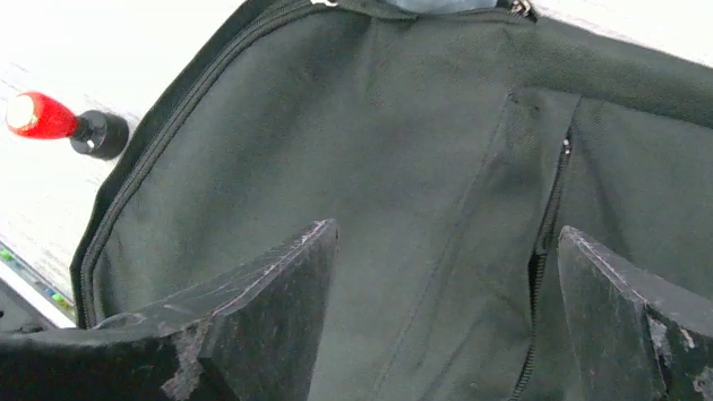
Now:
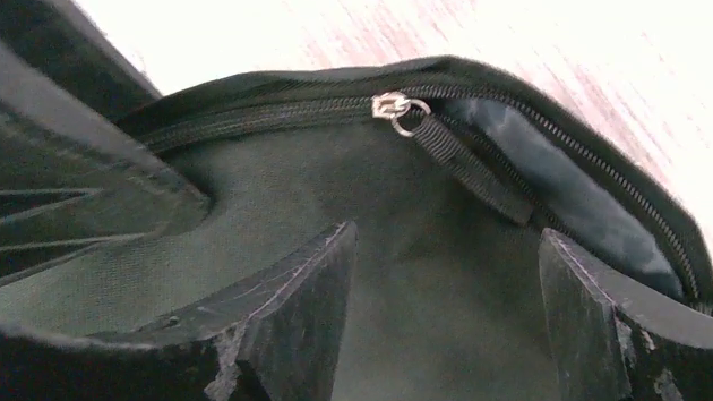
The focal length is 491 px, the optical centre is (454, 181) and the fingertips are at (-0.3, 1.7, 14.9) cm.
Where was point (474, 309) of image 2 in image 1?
[450, 95]
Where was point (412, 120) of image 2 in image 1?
out of view
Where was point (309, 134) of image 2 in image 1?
[285, 27]
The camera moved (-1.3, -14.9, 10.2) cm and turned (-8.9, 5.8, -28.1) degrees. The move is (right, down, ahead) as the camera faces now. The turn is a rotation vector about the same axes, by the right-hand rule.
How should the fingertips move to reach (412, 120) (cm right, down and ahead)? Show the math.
Match in image 1: out of view, so can't triangulate
Estimated depth ≈ 15.5 cm
Right of the camera = (x - centre x) * depth / focal length = (412 - 454) * 15.5 / 491 = -1.3 cm
Down from the camera = (y - centre y) * depth / focal length = (120 - 181) * 15.5 / 491 = -1.9 cm
Offset = (right, down, depth) - fingertips = (-1.3, -1.9, 15.5) - (-0.3, 1.7, 14.9) = (-1.0, -3.6, 0.6) cm
Between the fingers? no
